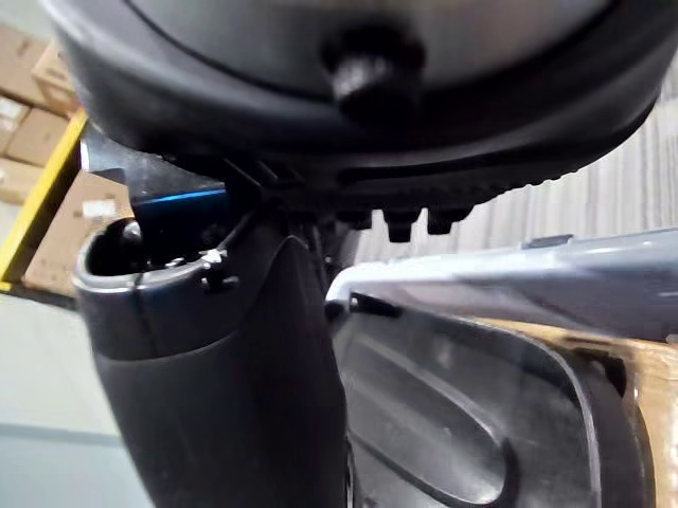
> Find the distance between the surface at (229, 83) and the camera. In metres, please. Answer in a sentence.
Looking through the camera, the surface at (229, 83) is about 0.052 m away.
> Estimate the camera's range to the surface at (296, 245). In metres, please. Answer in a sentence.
In this image, the depth of the surface at (296, 245) is roughly 0.071 m.
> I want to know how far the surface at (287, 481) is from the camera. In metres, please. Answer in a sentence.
The surface at (287, 481) sits 0.067 m from the camera.
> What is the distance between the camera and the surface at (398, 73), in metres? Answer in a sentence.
In this image, the depth of the surface at (398, 73) is roughly 0.050 m.
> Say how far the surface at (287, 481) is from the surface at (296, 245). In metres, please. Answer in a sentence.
The distance separating the surface at (287, 481) and the surface at (296, 245) is roughly 0.049 m.
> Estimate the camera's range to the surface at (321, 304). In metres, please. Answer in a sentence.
In this image, the depth of the surface at (321, 304) is roughly 0.075 m.
